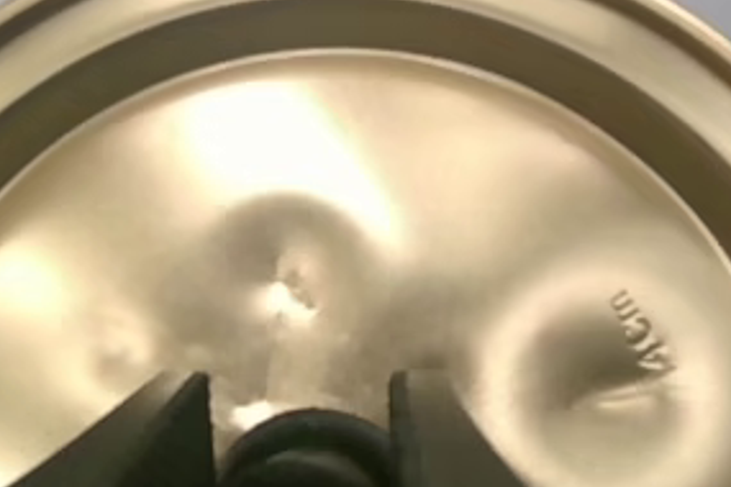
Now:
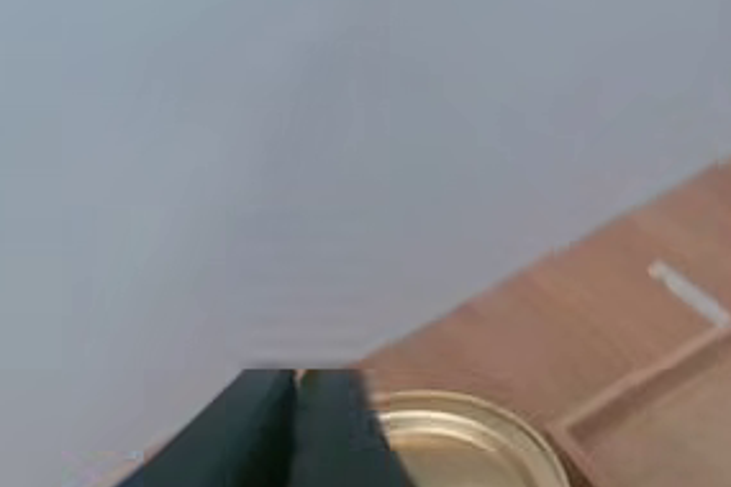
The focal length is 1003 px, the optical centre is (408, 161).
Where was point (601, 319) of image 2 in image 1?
out of view
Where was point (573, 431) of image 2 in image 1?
out of view
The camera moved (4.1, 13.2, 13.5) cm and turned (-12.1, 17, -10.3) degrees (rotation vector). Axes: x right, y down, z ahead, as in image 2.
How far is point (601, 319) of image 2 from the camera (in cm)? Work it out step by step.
Same point in image 1: out of view, so can't triangulate
Estimated depth ~ 60.0 cm
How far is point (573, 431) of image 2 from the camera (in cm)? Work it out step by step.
Same point in image 1: out of view, so can't triangulate
Estimated depth ~ 51.0 cm
